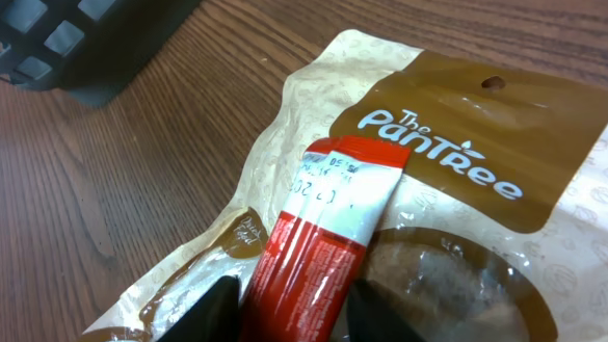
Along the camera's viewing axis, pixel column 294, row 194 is 0.10 meters out.
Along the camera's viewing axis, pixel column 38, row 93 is 0.33 meters out.
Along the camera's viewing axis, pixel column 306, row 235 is 0.09 meters out.
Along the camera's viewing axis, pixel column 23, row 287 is 0.21 meters out.
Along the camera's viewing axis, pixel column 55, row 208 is 0.23 meters out.
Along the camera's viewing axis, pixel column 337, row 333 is 0.09 meters out.
